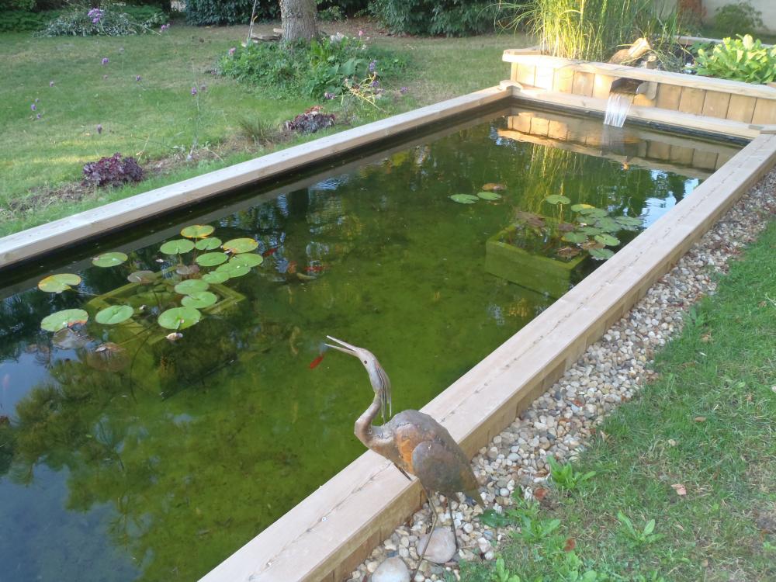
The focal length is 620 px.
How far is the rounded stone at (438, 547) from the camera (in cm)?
200.2
